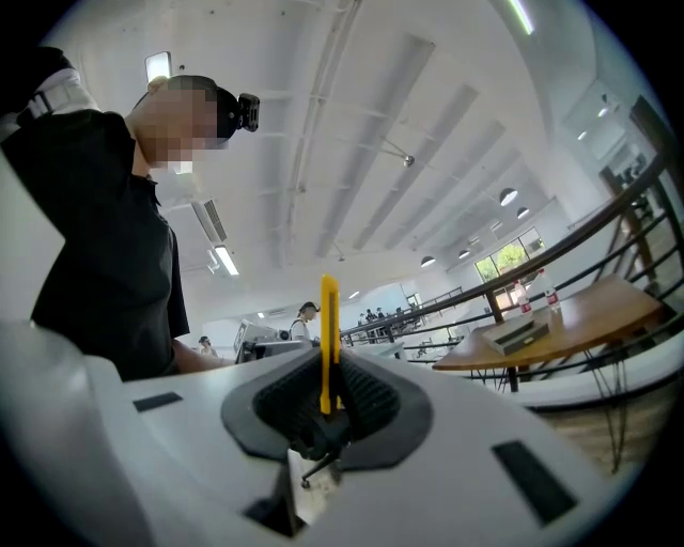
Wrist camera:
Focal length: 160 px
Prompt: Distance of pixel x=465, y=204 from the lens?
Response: 4370 mm.

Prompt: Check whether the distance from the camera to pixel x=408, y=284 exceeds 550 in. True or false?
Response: False.

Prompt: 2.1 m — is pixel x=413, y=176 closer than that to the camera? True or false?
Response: False.

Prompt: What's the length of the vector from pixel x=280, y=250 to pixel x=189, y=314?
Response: 2855 mm.

